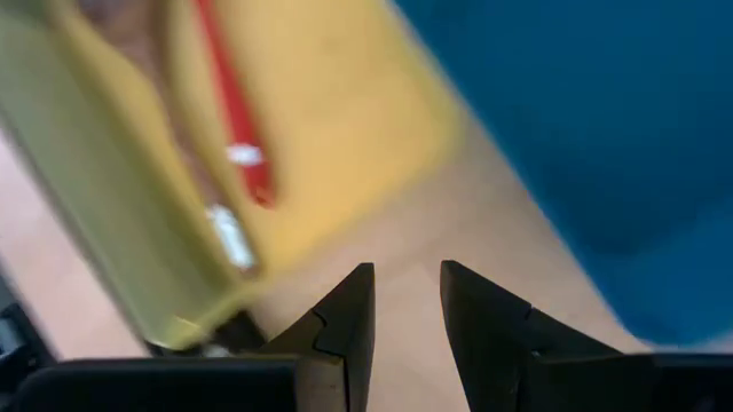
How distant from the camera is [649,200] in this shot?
0.590 ft

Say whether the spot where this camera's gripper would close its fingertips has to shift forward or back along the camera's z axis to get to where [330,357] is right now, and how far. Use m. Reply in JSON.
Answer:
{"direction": "back", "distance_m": 0.053}

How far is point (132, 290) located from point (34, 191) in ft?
0.552

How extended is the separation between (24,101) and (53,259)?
0.150m

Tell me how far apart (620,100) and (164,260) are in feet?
0.894

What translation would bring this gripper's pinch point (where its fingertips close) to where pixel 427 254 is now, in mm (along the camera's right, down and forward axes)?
(24, 7, 107)

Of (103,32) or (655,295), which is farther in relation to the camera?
(103,32)

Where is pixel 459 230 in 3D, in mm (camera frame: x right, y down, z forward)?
(51, 12, 209)

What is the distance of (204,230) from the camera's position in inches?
9.94

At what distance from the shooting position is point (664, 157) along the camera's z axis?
176mm

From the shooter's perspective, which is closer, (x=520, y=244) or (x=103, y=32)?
(x=520, y=244)

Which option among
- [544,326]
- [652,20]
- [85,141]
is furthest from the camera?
[85,141]

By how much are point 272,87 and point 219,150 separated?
56 millimetres

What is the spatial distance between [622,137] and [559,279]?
0.257ft

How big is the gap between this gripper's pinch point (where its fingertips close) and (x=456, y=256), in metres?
0.110

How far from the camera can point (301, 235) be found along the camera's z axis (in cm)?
23.8

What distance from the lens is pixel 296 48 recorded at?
21.9cm

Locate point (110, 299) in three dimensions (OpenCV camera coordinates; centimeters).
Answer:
(-21.0, 7.3, 29.8)

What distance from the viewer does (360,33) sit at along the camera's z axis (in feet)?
0.679

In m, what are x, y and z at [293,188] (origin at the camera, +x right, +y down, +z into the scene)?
(-0.048, -0.014, 0.234)

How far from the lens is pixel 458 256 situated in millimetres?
212

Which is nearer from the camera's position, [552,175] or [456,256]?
[552,175]

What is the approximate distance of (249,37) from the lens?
0.226m

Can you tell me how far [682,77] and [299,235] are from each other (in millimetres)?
216

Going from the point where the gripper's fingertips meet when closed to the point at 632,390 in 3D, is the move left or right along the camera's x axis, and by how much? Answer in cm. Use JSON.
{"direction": "right", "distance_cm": 1.7}

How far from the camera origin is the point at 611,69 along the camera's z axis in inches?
6.95

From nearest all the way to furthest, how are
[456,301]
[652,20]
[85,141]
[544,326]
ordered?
[544,326], [456,301], [652,20], [85,141]
